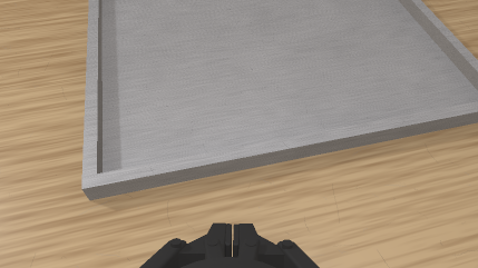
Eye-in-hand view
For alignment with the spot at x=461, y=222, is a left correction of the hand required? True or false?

false

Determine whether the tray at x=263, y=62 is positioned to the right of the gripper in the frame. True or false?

true

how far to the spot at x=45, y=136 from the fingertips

That's about 0.136m.

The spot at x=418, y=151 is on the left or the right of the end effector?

Right for the spot at x=418, y=151.

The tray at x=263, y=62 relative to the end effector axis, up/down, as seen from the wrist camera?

It's 0.069m up.

